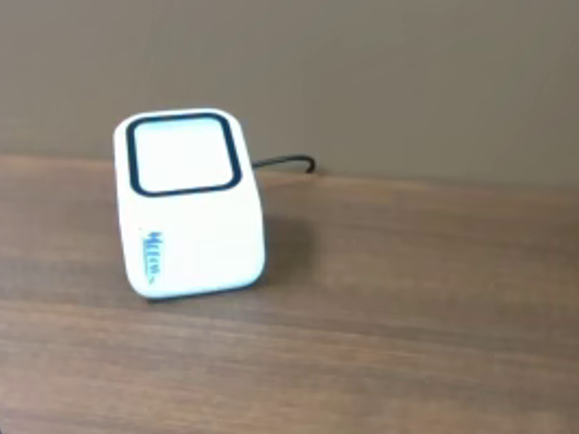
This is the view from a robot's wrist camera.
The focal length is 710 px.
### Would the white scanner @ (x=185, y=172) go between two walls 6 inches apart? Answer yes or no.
Yes.

